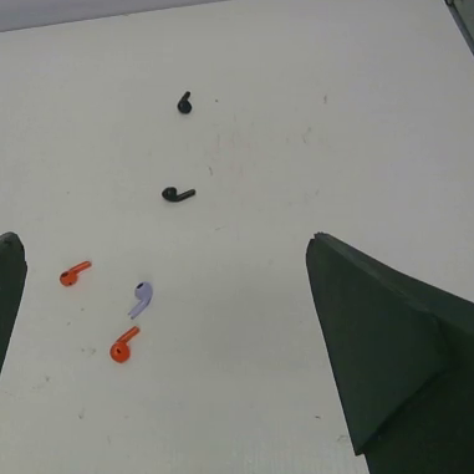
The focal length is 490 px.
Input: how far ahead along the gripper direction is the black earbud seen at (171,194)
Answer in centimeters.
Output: About 21.5 cm along the axis.
